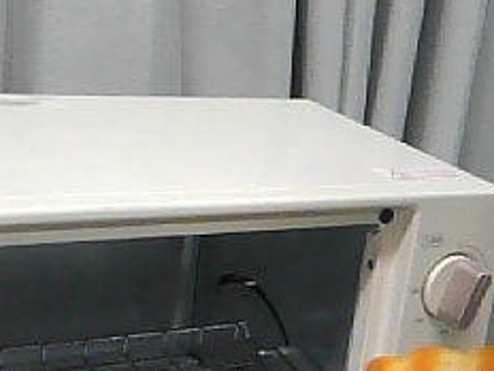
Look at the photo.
Does the knob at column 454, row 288 come in narrower than 0.52 inches? Return a boolean.
false
Centring the knob horizontally in the frame: does it need to travel right or left?
left
